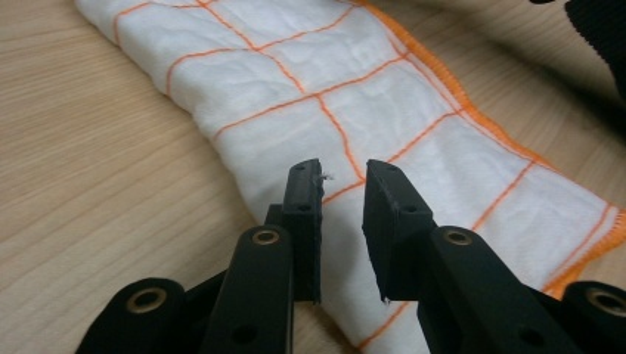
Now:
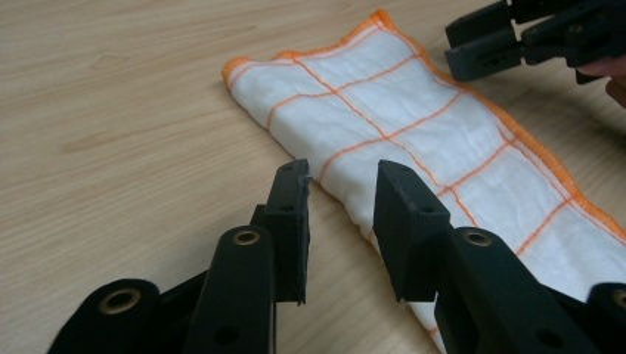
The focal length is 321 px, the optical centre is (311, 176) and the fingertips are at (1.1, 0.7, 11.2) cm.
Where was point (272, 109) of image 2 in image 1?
[115, 19]
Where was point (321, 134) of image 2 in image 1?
[164, 40]
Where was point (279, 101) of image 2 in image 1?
[123, 9]
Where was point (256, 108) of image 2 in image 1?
[101, 21]
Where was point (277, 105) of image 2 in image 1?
[120, 14]
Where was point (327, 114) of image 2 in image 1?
[180, 22]
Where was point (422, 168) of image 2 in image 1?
[290, 77]
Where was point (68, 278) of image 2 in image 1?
out of view
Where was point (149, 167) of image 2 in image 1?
out of view
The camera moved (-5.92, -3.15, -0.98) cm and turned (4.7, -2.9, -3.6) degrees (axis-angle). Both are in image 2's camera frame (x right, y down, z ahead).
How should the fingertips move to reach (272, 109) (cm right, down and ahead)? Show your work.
Match in image 1: (115, 19)
Lens distortion: small
Without the rotation = (115, 19) rotated by (-4.7, 2.9, 3.6) degrees = (152, 44)
Disparity in x = 152 - 272 = -120 px
Pixels from centre = 152 - 311 = -159 px
Depth = (focal length * move right - pixels from centre * move ahead) / disparity = (321 * (-5.92) - (-159) * (-0.98)) / (-120) = (-1900.32 - 155.82) / (-120) = -2056.14 / (-120) = 17.1 cm
Right of the camera = (x - centre x) * depth / focal length = (272 - 311) * 17.1 / 321 = -2.1 cm
Down from the camera = (y - centre y) * depth / focal length = (109 - 176) * 17.1 / 321 = -3.6 cm
From the fingertips = (right, down, depth) - fingertips = (-2.1, -3.6, 17.1) - (1.1, 0.7, 11.2) = (-3.2, -4.3, 5.9) cm
Is that point where the fingertips would close? no
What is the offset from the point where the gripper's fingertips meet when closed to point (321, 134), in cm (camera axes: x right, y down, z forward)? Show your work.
Match in image 1: (164, 40)
Lens distortion: small
Without the rotation = (164, 40) rotated by (-4.7, 2.9, 3.6) degrees = (195, 65)
Disparity in x = 195 - 321 = -126 px
Pixels from centre = 195 - 311 = -116 px
Depth = (focal length * move right - pixels from centre * move ahead) / disparity = (321 * (-5.92) - (-116) * (-0.98)) / (-126) = (-1900.32 - 113.68) / (-126) = -2014 / (-126) = 16.0 cm
Right of the camera = (x - centre x) * depth / focal length = (321 - 311) * 16.0 / 321 = 0.5 cm
Down from the camera = (y - centre y) * depth / focal length = (134 - 176) * 16.0 / 321 = -2.1 cm
From the fingertips = (right, down, depth) - fingertips = (0.5, -2.1, 16.0) - (1.1, 0.7, 11.2) = (-0.6, -2.8, 4.8) cm
Is that point where the fingertips would close? no
